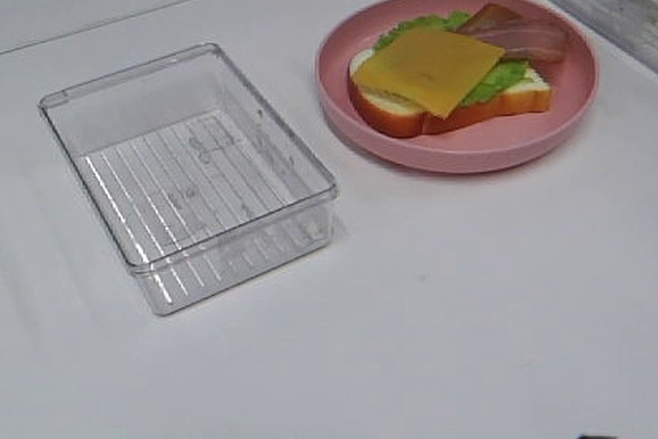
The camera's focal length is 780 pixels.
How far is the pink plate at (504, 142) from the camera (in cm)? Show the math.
Physical span ≈ 20.5 cm
Edges: (318, 81), (596, 81)
Span in pixels = 596 - 318 = 278 px
Distance = focal length · physical span / span in pixels = 780 · 20.5 / 278 = 57.5 cm
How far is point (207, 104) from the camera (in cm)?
59.9
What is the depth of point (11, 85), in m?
0.633
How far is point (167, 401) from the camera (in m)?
0.429
